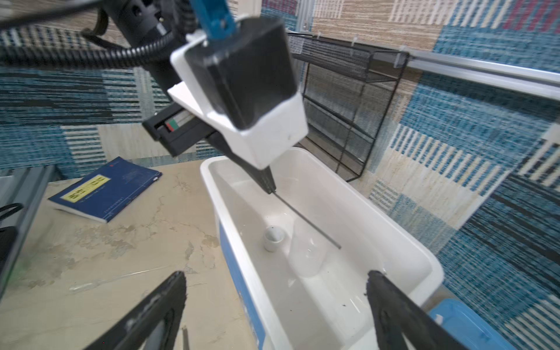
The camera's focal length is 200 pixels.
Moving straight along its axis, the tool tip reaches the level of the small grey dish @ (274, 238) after 270 mm.
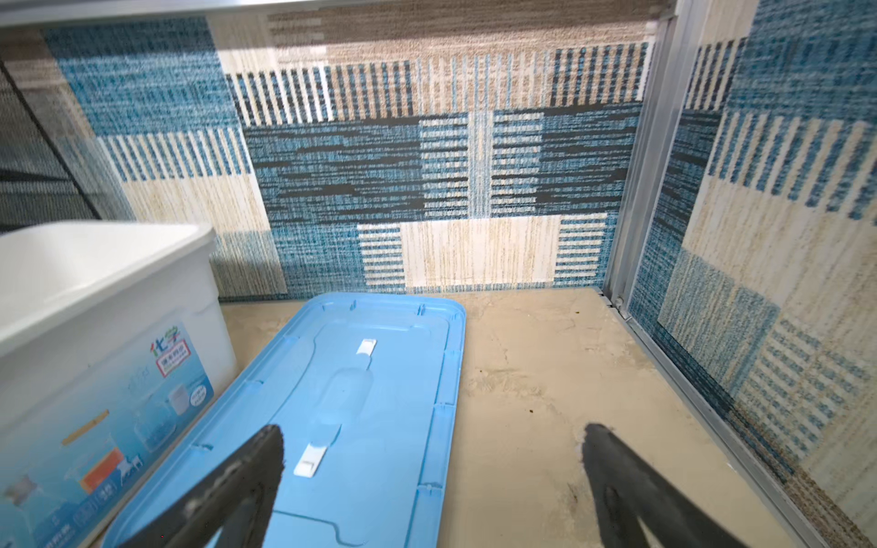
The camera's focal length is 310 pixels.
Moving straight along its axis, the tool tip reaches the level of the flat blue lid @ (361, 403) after 168 mm.
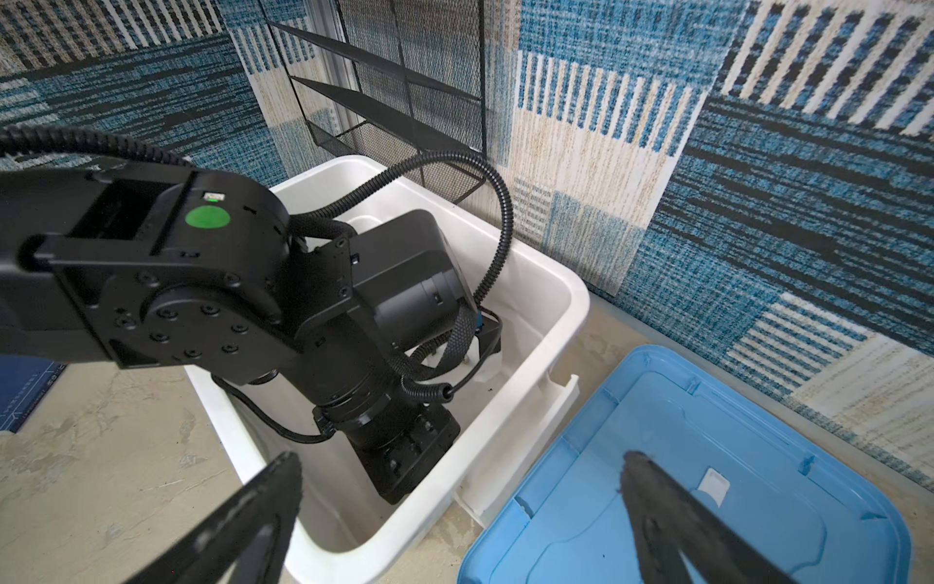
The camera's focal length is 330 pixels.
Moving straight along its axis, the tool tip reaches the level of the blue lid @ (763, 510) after 114 mm.
